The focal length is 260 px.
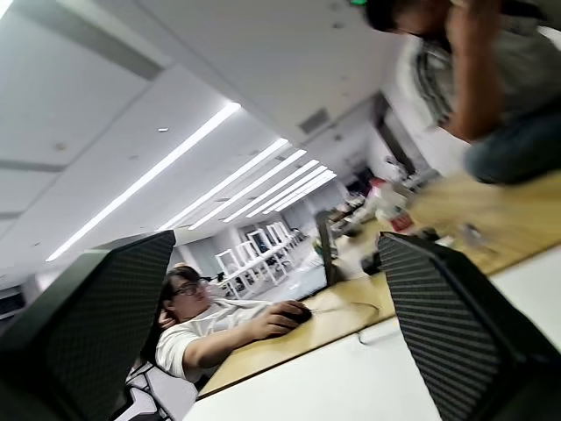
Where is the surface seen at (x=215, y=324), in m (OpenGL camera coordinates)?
(-0.250, -0.382, -1.017)

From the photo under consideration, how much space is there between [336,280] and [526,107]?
81.6 cm

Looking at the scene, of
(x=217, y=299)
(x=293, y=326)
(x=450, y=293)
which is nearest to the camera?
(x=450, y=293)

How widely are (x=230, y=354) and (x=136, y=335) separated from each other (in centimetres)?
74.5

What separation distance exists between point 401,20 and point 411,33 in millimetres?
63

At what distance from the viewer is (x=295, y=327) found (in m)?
0.64

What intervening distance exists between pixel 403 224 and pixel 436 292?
841 millimetres

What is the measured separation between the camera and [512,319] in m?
0.05

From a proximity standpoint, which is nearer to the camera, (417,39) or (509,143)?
(509,143)

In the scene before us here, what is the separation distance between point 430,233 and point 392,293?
0.67m

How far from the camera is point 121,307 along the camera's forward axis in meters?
0.07

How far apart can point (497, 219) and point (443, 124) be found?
1.276 feet

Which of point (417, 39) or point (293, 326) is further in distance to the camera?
point (417, 39)

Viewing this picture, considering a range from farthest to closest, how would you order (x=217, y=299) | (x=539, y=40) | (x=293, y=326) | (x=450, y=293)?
(x=217, y=299) > (x=539, y=40) > (x=293, y=326) > (x=450, y=293)

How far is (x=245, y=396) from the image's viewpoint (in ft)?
1.54

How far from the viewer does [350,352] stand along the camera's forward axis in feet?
1.35

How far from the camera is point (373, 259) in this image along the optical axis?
2.356 ft

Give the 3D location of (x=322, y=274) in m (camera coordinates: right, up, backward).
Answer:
(0.153, -0.186, -0.976)

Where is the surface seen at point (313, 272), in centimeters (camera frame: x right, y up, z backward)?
(14.0, -20.4, -112.9)

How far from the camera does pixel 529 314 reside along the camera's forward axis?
0.28 metres

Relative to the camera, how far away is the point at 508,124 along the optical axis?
75.7 cm

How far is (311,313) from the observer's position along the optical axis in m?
0.67

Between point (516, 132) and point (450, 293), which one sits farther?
point (516, 132)
